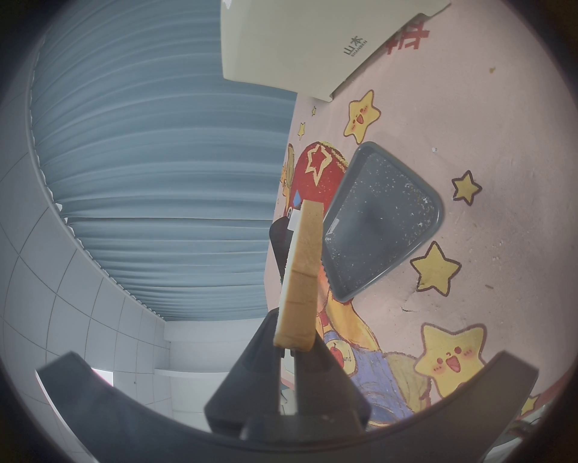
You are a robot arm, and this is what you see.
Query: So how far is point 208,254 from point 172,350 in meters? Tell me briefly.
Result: About 3.40 m.
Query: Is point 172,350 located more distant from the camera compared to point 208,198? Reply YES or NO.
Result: YES
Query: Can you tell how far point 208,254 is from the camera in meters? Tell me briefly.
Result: Approximately 1.44 m.
